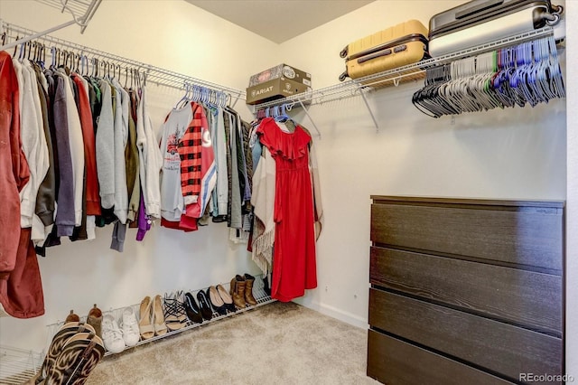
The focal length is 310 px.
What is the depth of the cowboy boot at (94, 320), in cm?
182.2
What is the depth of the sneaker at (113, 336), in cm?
185.4
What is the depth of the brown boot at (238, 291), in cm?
259.4
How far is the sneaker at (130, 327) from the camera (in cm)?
195.7
